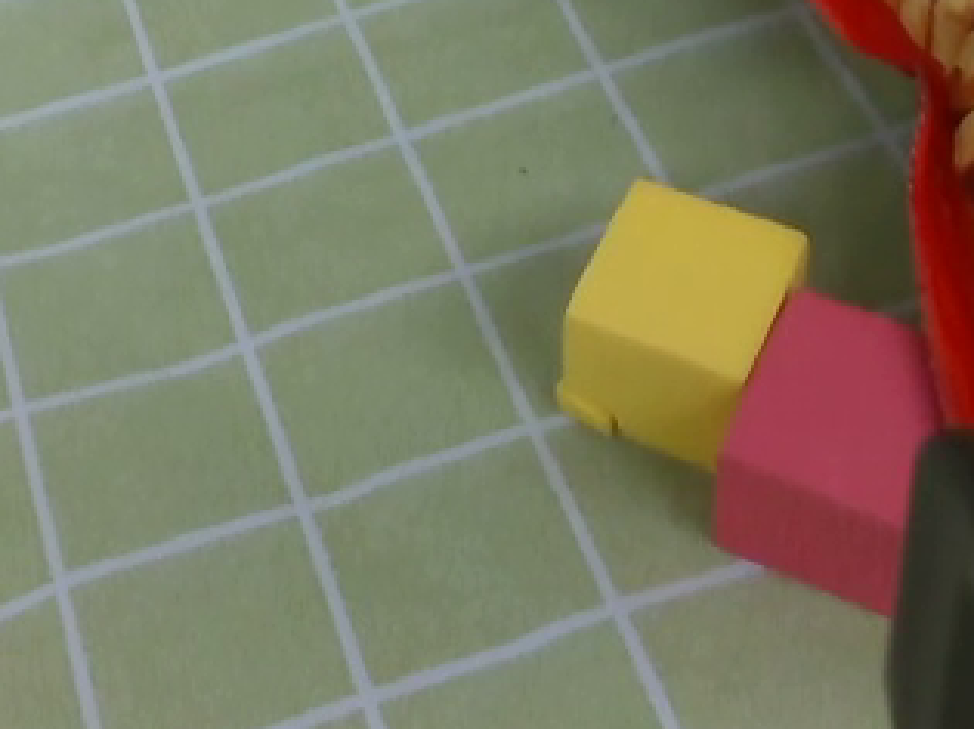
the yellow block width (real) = 1.4 inches.
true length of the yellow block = 1.9 inches.
